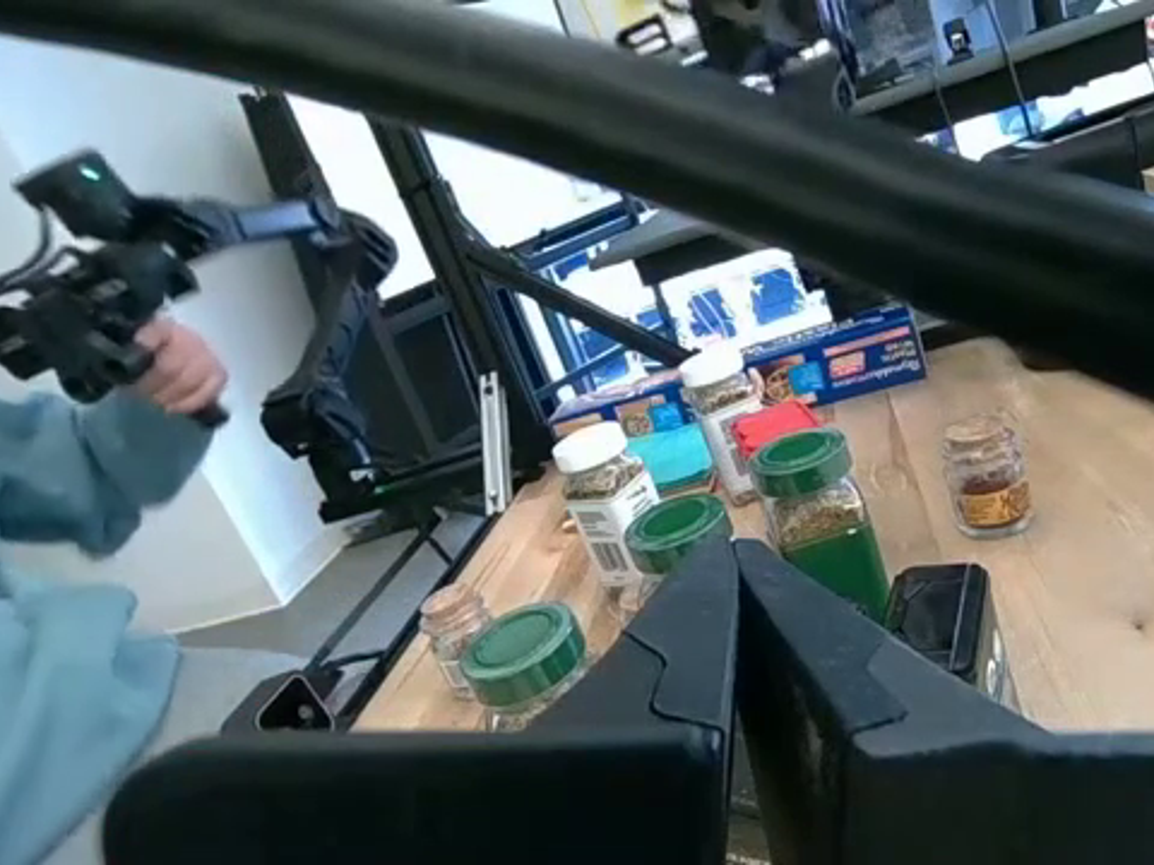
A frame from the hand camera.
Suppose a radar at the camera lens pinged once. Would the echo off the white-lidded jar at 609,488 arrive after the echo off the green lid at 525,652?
Yes
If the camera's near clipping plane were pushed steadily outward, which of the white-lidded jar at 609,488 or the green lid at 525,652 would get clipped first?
The green lid
